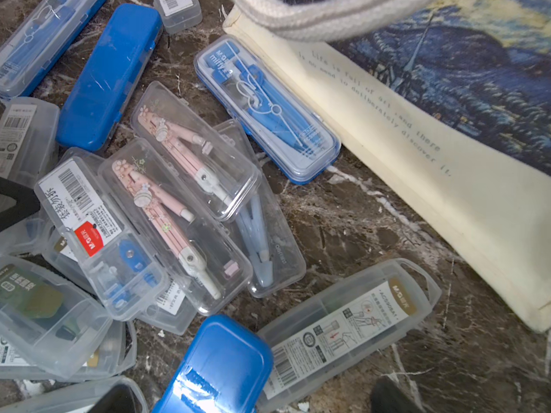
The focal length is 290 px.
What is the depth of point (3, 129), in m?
0.24
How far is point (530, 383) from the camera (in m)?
0.18
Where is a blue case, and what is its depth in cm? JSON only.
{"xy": [107, 82], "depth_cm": 27.0}
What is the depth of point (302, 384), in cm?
17.9
